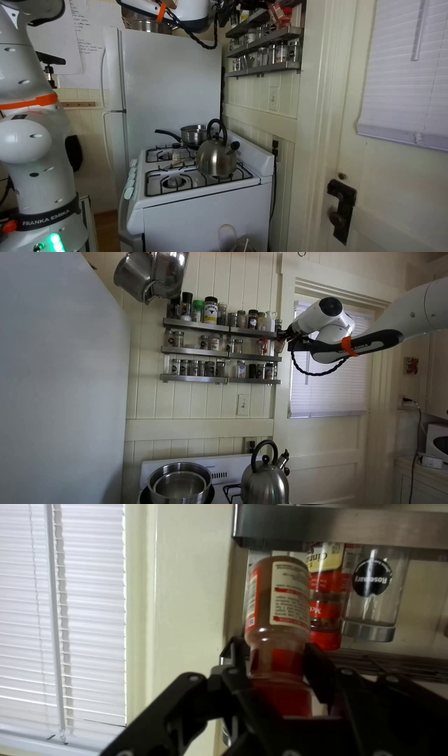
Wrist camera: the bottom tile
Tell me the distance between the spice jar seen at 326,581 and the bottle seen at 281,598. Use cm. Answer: 9.7 cm
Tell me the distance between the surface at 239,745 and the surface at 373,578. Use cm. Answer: 18.8 cm
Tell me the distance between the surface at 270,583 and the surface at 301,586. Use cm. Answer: 2.1 cm
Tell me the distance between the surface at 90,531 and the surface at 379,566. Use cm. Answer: 39.4 cm
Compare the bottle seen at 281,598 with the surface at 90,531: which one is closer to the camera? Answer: The bottle seen at 281,598
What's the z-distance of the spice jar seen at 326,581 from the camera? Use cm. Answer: 23.4 cm
